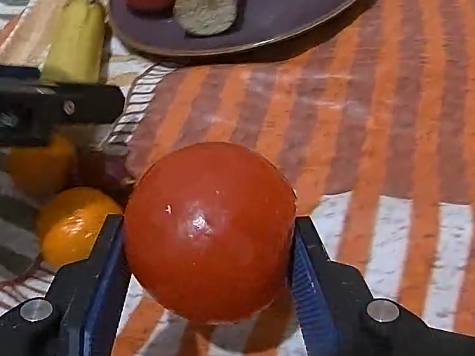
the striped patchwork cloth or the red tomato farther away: the striped patchwork cloth
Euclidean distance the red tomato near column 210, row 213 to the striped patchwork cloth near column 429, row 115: 0.14 metres
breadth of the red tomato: 0.04 metres
